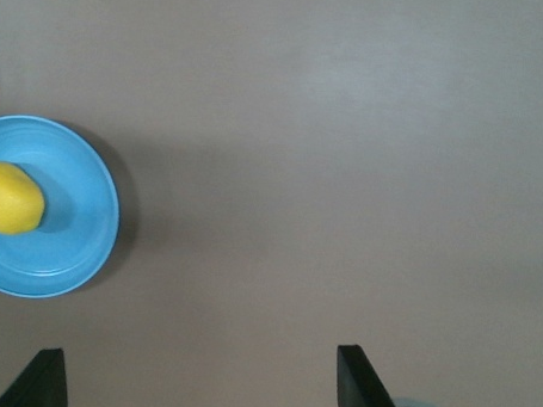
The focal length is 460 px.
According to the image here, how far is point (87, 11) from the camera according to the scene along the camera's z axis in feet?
1.462

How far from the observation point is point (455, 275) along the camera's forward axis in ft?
1.692

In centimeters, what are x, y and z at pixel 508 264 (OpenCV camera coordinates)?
(25.2, 6.4, 51.5)

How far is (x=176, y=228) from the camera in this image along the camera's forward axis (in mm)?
496

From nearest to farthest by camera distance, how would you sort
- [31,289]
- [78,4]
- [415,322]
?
[78,4] → [31,289] → [415,322]

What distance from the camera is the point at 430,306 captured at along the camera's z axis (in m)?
0.523

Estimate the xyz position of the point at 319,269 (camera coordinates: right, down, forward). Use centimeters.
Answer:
(5.1, 7.1, 51.0)

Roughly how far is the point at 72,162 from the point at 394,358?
1.353ft

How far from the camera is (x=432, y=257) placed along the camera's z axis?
0.511 meters

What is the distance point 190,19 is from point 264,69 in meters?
0.090

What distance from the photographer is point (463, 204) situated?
19.67 inches

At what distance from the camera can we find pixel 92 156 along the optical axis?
1.501 feet

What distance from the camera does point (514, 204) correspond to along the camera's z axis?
501 mm

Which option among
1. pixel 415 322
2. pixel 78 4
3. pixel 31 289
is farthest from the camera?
pixel 415 322

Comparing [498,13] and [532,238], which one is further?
[532,238]

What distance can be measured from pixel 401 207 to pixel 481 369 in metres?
0.210

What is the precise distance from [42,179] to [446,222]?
0.430 m

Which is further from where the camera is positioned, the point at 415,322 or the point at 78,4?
the point at 415,322

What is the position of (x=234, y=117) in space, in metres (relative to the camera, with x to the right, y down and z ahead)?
(-0.039, -0.089, 0.473)

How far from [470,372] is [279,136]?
0.341 m

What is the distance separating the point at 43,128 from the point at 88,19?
0.394ft

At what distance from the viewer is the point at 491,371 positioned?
54.1cm

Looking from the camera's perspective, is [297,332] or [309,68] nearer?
[309,68]
